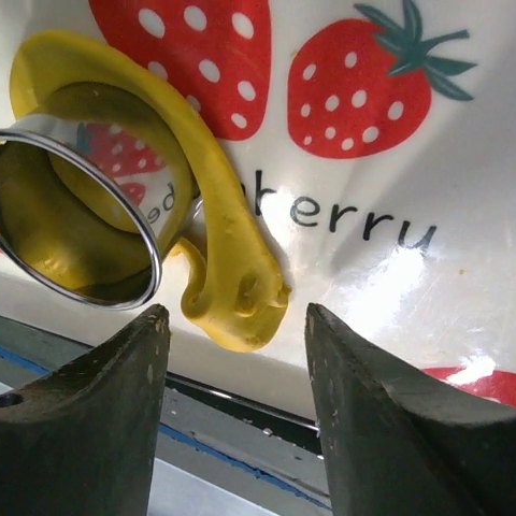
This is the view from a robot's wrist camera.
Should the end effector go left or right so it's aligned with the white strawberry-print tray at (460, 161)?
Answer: Right, judging by the image.
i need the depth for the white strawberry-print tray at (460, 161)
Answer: Close to 10.8 cm.
